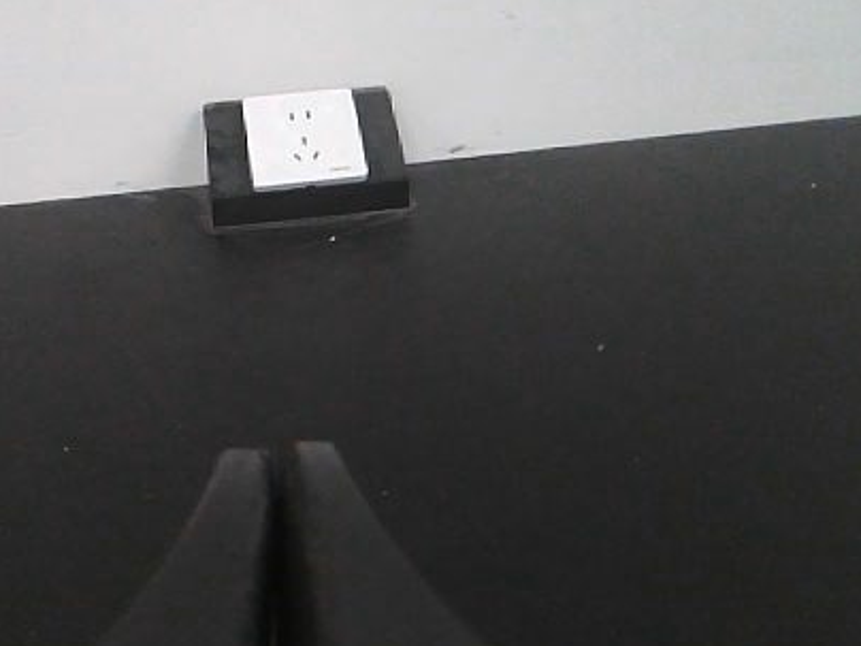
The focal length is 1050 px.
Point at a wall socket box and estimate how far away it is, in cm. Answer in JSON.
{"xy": [293, 156], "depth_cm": 77.0}
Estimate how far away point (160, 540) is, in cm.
47.1
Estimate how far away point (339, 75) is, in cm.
81.9
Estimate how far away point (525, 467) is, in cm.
49.6
